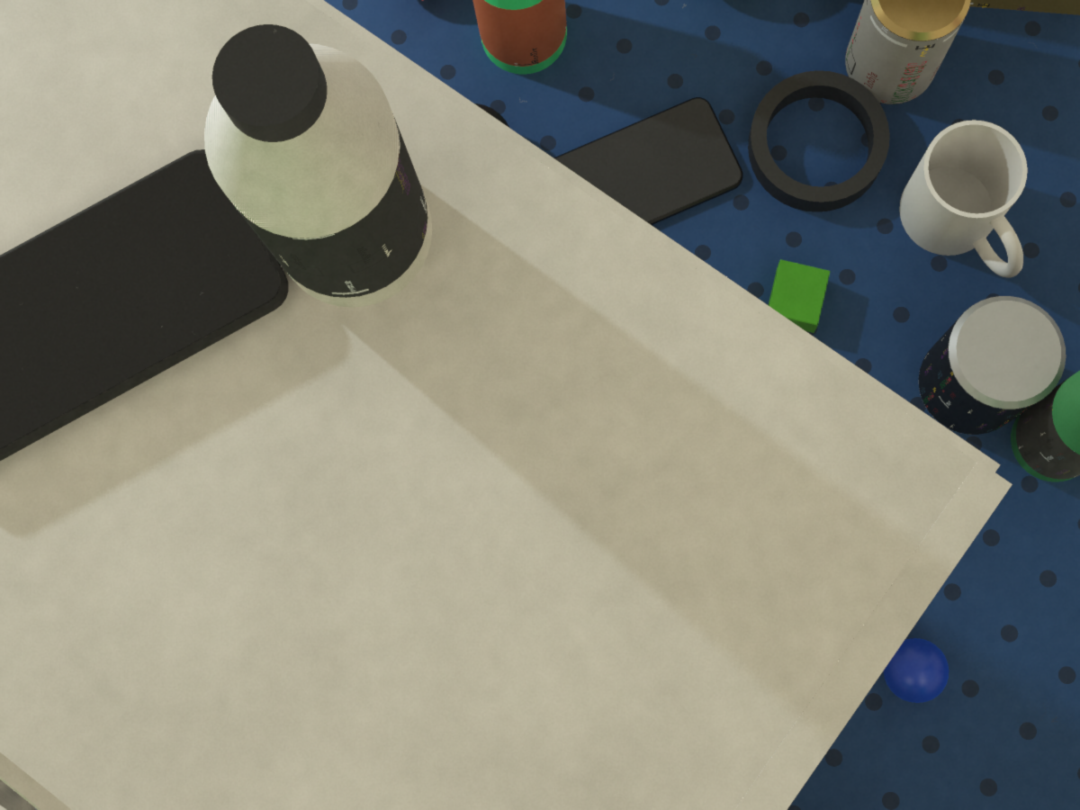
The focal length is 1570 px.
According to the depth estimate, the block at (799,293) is one thousand one hundred millimetres from the camera.
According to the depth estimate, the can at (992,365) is nine hundred ninety-eight millimetres from the camera.
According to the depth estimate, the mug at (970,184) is one thousand one hundred twenty-nine millimetres from the camera.
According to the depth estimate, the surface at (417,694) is five hundred fifty-four millimetres from the camera.
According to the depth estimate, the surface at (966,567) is one thousand eighty-five millimetres from the camera.
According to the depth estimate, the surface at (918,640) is one thousand forty-nine millimetres from the camera.
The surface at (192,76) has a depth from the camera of five hundred ninety-nine millimetres.
